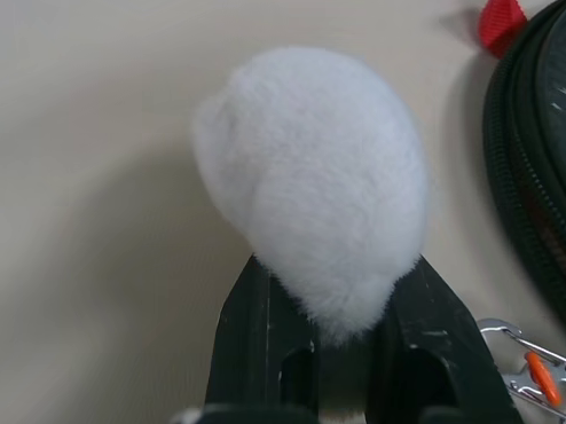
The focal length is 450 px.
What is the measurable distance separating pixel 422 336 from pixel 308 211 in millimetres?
23

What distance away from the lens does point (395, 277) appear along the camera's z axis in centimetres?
6.5

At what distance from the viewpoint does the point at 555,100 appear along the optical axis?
136 mm

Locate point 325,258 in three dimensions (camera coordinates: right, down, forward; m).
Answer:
(0.006, 0.006, 0.064)

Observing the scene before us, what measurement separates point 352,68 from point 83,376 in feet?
0.260

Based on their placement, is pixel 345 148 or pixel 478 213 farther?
pixel 478 213

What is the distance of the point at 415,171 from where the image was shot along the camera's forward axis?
68 millimetres

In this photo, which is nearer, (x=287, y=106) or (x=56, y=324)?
(x=287, y=106)

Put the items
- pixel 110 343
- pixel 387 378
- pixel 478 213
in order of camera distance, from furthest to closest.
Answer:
pixel 478 213 → pixel 110 343 → pixel 387 378

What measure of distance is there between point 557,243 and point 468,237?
0.071ft

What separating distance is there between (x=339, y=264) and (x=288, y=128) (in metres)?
0.022

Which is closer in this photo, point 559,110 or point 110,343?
point 110,343

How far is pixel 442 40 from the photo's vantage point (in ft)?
0.526

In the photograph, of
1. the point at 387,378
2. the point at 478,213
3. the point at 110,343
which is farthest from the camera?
the point at 478,213

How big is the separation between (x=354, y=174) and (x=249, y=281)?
0.87 inches

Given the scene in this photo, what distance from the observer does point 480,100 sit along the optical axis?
147 millimetres

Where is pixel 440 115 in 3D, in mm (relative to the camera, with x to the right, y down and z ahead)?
(51, -31, 144)

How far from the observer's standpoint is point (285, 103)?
7.1 cm

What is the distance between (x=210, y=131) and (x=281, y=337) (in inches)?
1.46

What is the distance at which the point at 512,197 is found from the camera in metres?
0.124

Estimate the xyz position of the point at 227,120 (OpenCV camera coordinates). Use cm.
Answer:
(-0.9, -1.5, 7.5)

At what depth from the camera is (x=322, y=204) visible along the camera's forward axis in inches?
2.49

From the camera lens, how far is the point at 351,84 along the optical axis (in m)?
0.072
